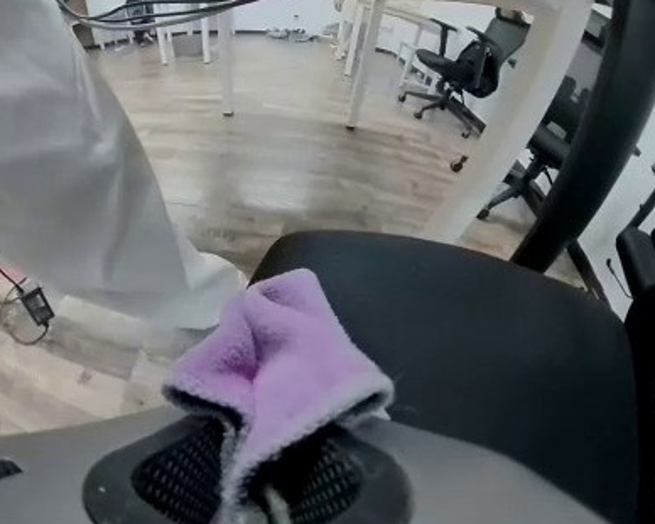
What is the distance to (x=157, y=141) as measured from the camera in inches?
39.77

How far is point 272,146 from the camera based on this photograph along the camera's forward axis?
1.117 meters

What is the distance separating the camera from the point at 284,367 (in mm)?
91

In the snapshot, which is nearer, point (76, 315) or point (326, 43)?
point (76, 315)

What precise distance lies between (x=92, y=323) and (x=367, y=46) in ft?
5.171

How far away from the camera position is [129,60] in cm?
206.2

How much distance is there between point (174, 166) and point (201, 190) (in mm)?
223

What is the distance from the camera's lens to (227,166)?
959mm

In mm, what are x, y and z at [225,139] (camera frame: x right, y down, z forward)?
(-464, -598, 1093)

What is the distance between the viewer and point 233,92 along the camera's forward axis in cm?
152.1

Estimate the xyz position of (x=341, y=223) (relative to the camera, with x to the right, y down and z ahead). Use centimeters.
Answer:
(5.1, -12.9, 88.5)

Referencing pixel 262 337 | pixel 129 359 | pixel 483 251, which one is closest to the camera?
pixel 262 337

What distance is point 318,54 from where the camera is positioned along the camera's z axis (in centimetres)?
271.8

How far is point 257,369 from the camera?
9.2 cm

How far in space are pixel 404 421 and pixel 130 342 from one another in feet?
1.993

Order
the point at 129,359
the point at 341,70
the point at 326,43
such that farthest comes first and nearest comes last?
the point at 326,43 > the point at 341,70 > the point at 129,359

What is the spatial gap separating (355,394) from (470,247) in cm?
107.0

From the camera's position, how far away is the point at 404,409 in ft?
0.392

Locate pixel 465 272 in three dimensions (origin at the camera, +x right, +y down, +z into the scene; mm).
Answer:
(94, 7, 172)

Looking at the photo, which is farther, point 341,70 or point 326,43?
point 326,43

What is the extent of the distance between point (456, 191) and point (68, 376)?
912mm

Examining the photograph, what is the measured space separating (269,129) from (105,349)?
121.9cm

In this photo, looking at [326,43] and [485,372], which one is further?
[326,43]
